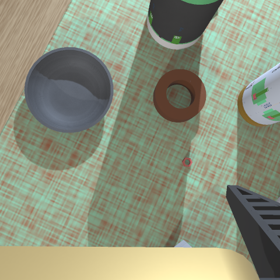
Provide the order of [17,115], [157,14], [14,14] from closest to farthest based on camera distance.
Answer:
[157,14], [17,115], [14,14]

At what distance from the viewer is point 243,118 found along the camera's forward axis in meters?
0.375

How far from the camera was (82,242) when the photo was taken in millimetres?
345

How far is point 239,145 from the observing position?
1.219 ft

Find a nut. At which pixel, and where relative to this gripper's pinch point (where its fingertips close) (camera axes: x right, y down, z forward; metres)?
(189, 160), offset (0.068, 0.002, 0.227)

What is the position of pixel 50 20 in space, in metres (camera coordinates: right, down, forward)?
(-0.273, -0.366, 0.995)

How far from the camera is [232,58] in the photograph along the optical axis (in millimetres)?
383

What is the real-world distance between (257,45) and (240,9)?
0.159 ft

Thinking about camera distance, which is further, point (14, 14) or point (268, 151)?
point (14, 14)

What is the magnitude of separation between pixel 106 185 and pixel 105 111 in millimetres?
81

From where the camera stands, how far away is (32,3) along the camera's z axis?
0.996 m

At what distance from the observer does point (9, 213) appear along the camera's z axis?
342 millimetres

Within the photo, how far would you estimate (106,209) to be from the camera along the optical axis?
0.351 m

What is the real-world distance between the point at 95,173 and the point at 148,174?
5.8 cm

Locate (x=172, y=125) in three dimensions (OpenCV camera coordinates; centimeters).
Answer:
(3.7, -1.6, 36.7)

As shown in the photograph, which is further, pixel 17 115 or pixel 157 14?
pixel 17 115

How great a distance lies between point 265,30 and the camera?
0.390 metres

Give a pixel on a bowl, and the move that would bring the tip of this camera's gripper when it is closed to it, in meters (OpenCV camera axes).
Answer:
[69, 90], offset (-0.066, -0.076, 0.224)

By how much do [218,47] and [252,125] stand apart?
0.100 meters
